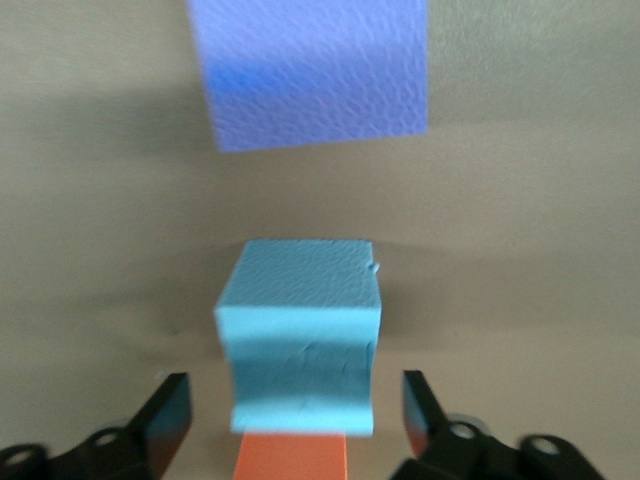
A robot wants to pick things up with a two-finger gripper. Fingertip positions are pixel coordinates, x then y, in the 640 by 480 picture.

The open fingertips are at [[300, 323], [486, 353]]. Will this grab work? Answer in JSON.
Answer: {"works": false, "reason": "finger_hits_object"}

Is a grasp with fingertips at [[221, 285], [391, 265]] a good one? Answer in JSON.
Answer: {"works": true}

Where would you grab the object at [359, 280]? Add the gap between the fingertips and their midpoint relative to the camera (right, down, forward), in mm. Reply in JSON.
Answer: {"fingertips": [[210, 320], [399, 346]], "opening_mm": 88, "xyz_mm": [-8, 43, 179]}

